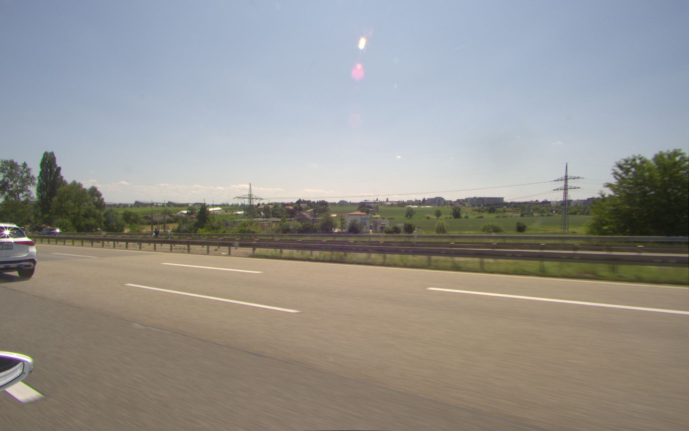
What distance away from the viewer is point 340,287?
356 inches

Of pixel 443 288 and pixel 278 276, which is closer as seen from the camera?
pixel 443 288

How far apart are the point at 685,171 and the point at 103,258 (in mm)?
37261

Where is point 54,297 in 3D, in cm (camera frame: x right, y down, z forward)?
(-619, 155, 750)

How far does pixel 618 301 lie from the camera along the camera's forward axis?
7524 millimetres

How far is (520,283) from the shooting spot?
33.3ft

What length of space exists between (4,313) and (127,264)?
8.84 meters

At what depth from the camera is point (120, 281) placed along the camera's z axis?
9.79 metres

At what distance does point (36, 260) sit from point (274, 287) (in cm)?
653

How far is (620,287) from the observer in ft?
31.2

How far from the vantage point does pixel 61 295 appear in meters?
7.79

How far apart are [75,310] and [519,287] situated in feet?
32.6

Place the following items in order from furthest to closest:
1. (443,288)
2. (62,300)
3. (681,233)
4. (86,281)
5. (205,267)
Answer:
(681,233), (205,267), (86,281), (443,288), (62,300)

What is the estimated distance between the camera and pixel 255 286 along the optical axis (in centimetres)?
912

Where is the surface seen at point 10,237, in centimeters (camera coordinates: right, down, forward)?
(-861, 39, 908)

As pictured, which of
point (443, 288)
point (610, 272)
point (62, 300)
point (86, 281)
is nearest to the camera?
point (62, 300)

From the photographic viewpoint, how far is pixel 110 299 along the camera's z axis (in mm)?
7430

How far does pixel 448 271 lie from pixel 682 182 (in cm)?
2351

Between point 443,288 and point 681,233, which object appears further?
point 681,233

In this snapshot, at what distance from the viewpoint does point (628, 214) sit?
84.2 feet

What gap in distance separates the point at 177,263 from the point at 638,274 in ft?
55.3

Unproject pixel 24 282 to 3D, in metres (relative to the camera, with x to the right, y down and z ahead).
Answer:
(-8.63, 1.57, 9.48)
